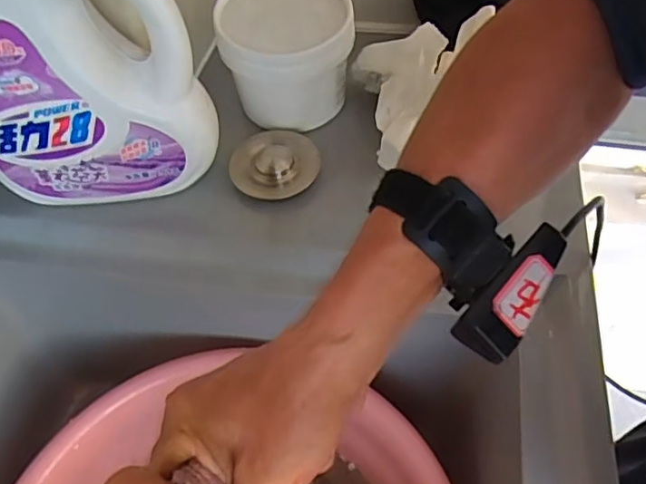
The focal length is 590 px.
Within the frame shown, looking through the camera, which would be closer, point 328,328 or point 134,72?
point 328,328

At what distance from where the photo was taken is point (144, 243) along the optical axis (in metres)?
0.537

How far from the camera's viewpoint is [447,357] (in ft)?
1.849

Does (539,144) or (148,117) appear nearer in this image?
(539,144)

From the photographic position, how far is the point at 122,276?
1.750 ft

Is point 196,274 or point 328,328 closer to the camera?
point 328,328

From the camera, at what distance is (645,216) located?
2.921ft

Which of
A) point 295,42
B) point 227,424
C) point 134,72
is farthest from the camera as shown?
point 295,42

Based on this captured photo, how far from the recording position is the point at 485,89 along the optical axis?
0.269 m

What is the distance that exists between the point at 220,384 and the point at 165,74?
29.3 centimetres

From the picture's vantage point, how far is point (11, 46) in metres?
0.414

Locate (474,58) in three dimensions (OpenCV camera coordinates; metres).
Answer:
(0.073, -0.089, 0.284)

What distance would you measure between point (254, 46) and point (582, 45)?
0.324 metres

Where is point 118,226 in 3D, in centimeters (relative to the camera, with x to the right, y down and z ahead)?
(-18.7, -1.5, 54.7)

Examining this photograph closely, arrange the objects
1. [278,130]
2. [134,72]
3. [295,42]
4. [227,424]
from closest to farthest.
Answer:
[227,424] < [134,72] < [295,42] < [278,130]

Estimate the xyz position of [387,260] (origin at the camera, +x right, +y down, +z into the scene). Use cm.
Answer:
(3.0, 0.8, 26.9)

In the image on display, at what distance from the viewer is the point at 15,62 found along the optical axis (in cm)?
42.5

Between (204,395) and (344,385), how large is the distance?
0.208 ft

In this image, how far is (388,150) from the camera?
520 mm

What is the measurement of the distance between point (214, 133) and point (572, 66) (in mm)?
335

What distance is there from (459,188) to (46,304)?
451 mm

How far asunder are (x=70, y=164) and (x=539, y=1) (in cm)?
39.5

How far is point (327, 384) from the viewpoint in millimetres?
258
